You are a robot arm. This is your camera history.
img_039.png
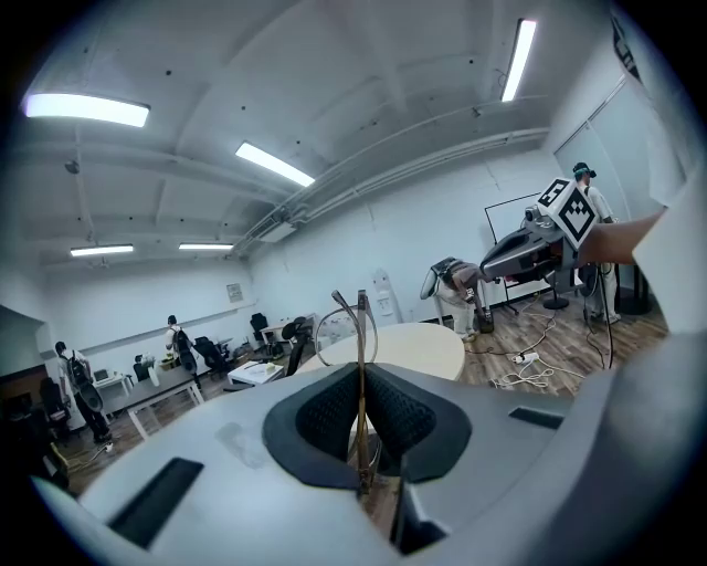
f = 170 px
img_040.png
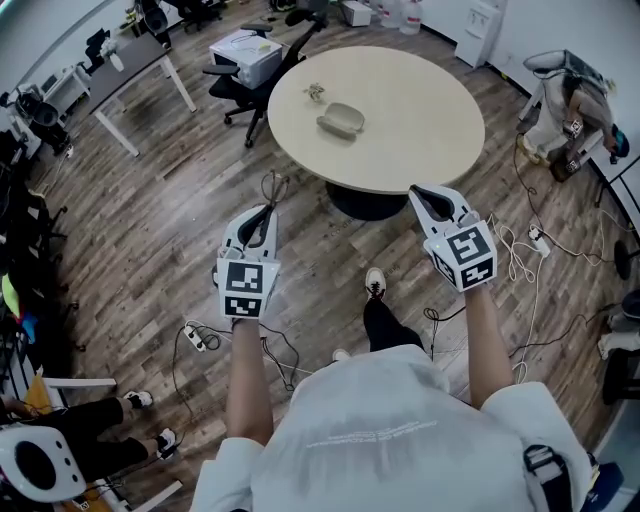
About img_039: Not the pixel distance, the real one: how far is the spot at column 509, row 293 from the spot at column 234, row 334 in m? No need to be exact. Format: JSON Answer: {"value_m": 6.6}
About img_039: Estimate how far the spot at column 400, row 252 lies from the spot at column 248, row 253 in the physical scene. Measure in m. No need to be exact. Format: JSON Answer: {"value_m": 4.6}
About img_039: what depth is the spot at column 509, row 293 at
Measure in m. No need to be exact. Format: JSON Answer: {"value_m": 2.4}
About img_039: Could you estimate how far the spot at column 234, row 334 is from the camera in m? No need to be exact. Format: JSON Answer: {"value_m": 4.0}
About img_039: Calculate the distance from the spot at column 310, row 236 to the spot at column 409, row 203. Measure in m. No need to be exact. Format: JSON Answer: {"value_m": 2.3}
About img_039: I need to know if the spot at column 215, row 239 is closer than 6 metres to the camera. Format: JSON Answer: {"value": true}
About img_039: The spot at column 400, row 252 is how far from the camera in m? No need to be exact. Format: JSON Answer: {"value_m": 3.1}
